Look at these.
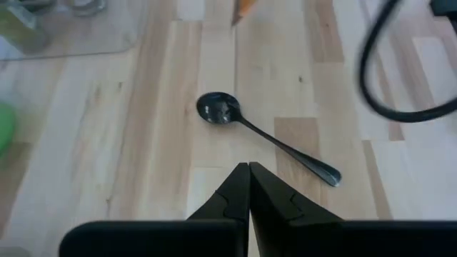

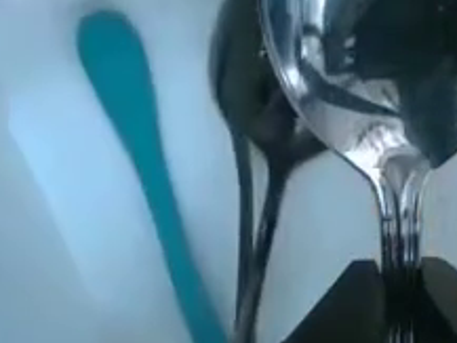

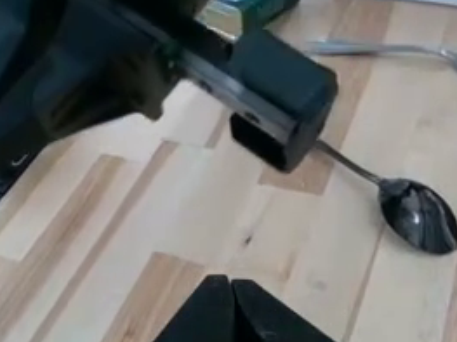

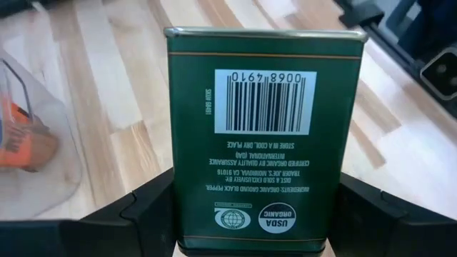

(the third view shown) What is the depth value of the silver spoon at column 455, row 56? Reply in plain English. The z-distance from the camera to the silver spoon at column 455, row 56 is 451 mm.
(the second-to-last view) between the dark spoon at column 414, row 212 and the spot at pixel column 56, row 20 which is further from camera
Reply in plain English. Between the dark spoon at column 414, row 212 and the spot at pixel column 56, row 20, the object deeper in the scene is the dark spoon at column 414, row 212.
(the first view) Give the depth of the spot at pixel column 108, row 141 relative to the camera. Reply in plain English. The picture puts the spot at pixel column 108, row 141 at a depth of 251 mm.
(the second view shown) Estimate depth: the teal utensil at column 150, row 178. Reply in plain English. The teal utensil at column 150, row 178 appears at a camera distance of 230 mm.
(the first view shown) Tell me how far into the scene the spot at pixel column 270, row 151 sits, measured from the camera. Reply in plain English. The spot at pixel column 270, row 151 is at a depth of 239 mm.
